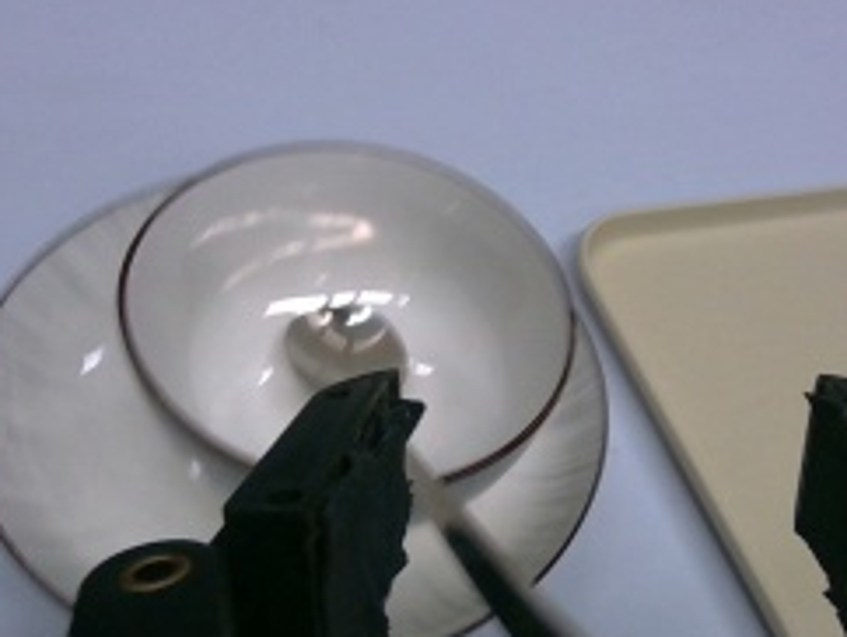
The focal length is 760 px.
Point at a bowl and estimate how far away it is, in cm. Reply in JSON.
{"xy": [320, 225], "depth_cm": 22.6}
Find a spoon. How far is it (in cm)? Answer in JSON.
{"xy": [341, 341], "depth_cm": 21.3}
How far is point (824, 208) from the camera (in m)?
0.386
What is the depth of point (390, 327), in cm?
22.4
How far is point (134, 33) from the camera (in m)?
0.338
